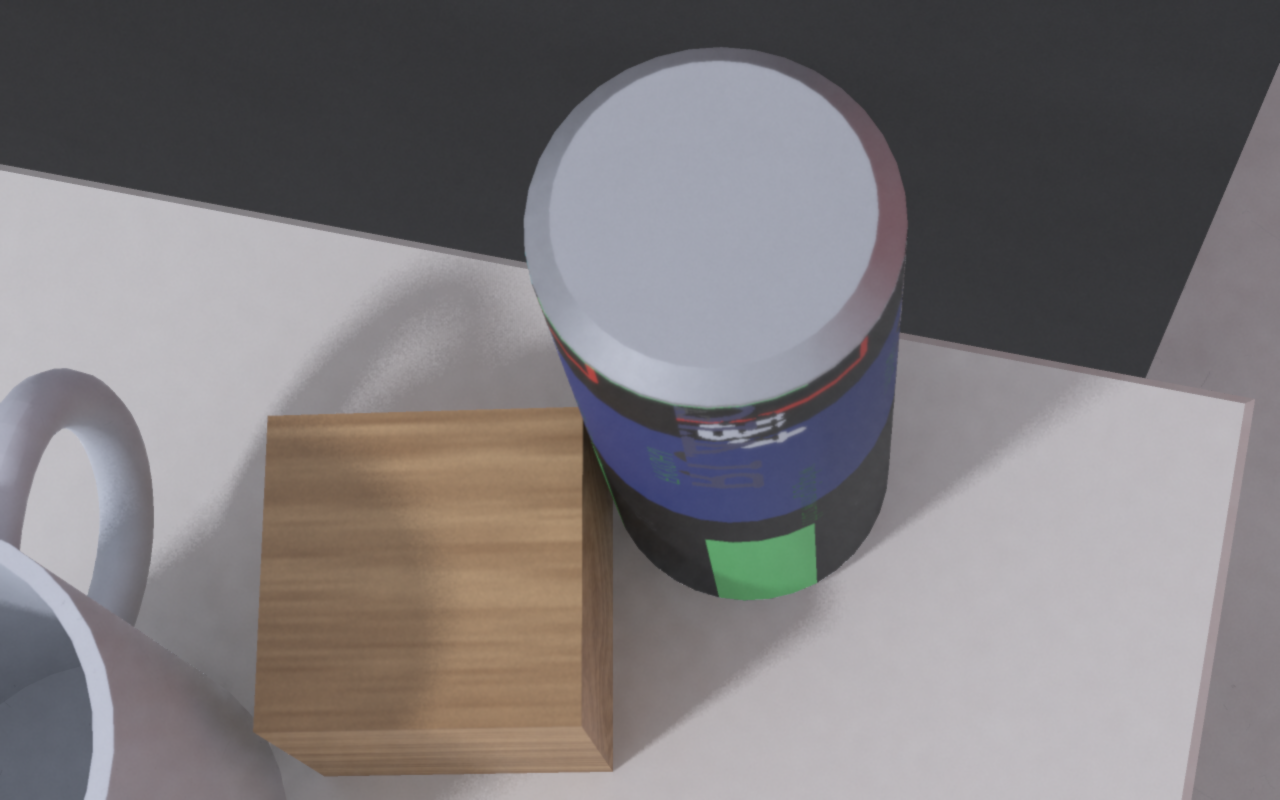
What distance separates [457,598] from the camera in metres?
0.379

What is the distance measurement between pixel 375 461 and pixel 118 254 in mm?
105

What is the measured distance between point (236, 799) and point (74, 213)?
139 millimetres

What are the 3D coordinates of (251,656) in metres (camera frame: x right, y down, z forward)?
(-0.074, 0.049, 0.435)

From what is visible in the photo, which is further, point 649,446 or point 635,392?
point 649,446

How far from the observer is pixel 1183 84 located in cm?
63.2

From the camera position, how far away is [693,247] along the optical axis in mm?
308

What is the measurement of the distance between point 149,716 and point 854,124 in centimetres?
13.8

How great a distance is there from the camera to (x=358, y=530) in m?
0.383

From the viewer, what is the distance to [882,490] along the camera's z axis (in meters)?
0.415

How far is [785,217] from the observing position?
308 millimetres

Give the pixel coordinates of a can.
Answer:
[727, 311]

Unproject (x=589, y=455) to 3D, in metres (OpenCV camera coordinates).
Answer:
(-0.009, 0.010, 0.396)

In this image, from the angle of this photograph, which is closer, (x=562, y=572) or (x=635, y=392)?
(x=635, y=392)

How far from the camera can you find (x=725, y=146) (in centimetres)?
31.2

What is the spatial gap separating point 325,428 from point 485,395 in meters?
0.062

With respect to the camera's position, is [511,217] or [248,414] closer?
[248,414]

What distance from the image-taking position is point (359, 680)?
0.376m
